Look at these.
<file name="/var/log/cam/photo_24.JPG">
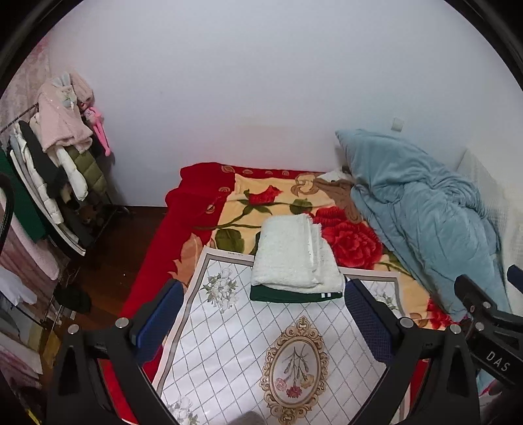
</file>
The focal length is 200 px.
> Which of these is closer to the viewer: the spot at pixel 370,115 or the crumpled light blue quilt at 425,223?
crumpled light blue quilt at 425,223
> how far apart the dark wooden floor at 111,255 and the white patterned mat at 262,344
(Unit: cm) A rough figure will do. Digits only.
148
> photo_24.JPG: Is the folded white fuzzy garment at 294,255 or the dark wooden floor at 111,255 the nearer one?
folded white fuzzy garment
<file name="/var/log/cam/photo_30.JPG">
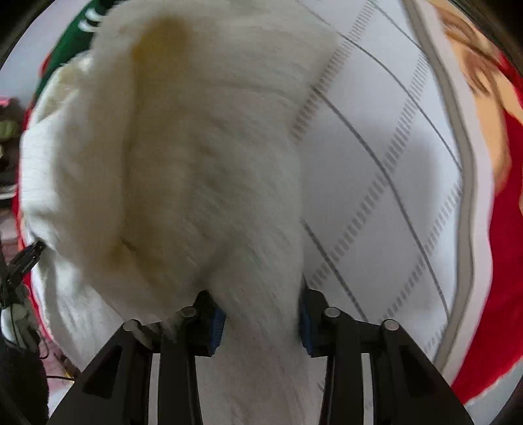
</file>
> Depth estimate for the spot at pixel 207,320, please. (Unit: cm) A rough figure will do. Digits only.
7
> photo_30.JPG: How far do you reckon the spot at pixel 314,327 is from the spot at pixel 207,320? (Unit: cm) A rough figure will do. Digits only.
4
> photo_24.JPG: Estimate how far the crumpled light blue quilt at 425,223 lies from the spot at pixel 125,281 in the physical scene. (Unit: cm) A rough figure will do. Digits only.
184
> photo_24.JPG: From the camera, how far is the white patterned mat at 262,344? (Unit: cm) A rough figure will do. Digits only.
55
